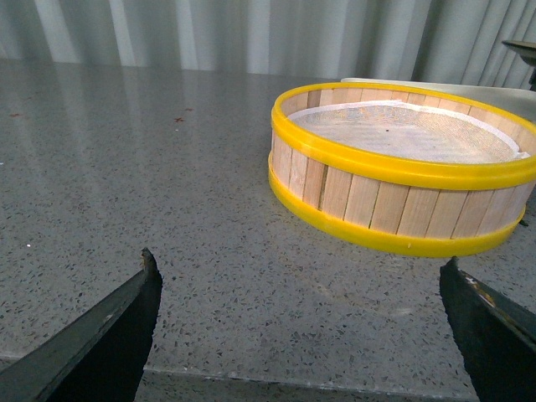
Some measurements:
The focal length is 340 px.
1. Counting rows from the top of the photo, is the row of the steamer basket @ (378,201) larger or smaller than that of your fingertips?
smaller
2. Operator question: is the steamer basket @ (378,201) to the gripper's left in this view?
no
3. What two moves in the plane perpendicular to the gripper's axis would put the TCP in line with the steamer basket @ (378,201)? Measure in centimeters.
right 6.3 centimetres / down 3.5 centimetres
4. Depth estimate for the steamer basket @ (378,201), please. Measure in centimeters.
21.4 centimetres
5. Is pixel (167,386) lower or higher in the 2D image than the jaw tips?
lower
